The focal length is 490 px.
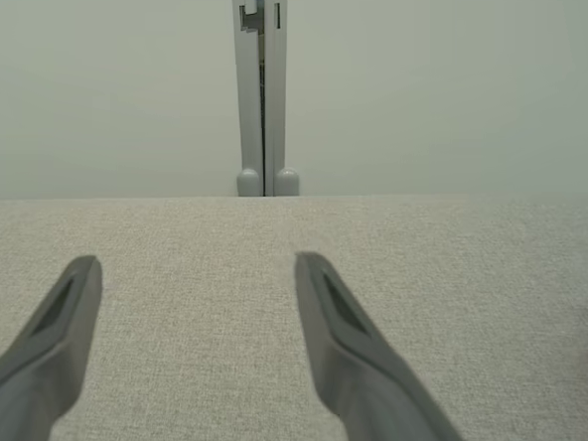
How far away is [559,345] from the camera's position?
0.338m

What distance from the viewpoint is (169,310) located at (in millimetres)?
342

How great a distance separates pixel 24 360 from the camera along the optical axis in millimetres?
72

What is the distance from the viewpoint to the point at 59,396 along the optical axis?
77mm

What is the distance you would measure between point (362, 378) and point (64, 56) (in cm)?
82.7

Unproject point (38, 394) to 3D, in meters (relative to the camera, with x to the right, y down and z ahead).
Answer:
(-0.039, 0.028, 0.069)

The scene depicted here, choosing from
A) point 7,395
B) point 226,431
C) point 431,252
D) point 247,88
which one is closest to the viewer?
point 7,395

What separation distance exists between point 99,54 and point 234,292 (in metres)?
0.573

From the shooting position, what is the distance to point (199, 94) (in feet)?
2.605

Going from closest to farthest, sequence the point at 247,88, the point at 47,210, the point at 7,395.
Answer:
1. the point at 7,395
2. the point at 47,210
3. the point at 247,88

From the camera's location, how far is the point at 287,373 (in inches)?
11.84

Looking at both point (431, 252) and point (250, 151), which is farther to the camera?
point (250, 151)

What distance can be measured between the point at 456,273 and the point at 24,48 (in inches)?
28.84

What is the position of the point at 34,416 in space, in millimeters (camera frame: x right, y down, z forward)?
(-39, 30, 67)

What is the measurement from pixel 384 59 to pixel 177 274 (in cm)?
53.1

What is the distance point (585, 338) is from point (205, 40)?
0.623m

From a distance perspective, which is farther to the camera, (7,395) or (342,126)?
(342,126)

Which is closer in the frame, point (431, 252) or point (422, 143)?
point (431, 252)

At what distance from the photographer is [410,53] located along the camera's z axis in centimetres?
76.7

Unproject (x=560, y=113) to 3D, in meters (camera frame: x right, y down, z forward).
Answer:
(0.382, -0.156, 0.815)

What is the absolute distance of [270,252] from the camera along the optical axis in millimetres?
411

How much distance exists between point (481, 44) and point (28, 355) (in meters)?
0.799

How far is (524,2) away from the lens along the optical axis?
2.413 ft
